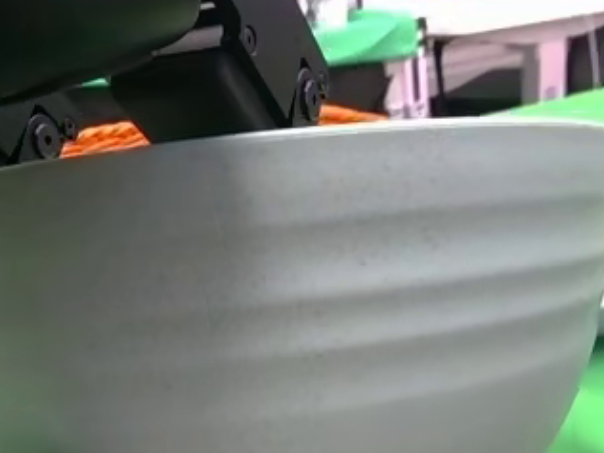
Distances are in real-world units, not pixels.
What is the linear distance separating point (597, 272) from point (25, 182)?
0.325 feet

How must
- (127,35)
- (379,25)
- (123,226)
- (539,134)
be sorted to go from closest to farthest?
1. (127,35)
2. (123,226)
3. (539,134)
4. (379,25)

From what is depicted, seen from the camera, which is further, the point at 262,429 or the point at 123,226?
the point at 262,429

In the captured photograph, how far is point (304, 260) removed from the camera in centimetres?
9.9

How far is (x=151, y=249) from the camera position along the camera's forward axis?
0.095m

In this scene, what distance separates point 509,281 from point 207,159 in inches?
2.07

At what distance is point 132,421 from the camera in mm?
102

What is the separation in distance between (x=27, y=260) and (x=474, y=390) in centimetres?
8.6

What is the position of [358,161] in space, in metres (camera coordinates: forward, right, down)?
(0.097, 0.007, -0.008)

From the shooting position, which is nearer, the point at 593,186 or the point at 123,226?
the point at 123,226

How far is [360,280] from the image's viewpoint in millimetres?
104

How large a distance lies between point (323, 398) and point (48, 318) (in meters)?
0.049

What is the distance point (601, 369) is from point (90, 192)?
29.5 cm

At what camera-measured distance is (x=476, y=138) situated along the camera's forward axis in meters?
0.107

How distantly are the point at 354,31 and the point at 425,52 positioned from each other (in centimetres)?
12.7

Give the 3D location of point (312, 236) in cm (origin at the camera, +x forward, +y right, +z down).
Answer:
(9.8, 0.1, 0.1)

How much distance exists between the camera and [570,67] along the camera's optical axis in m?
1.502

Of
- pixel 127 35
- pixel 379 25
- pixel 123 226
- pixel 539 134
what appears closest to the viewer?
pixel 127 35

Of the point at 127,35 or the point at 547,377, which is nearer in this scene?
the point at 127,35

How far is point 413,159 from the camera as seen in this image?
0.101m

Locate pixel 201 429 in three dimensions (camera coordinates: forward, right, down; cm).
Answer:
(12.3, -1.7, 3.3)

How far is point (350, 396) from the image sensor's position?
0.127 meters

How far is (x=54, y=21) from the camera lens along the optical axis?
6.3 centimetres
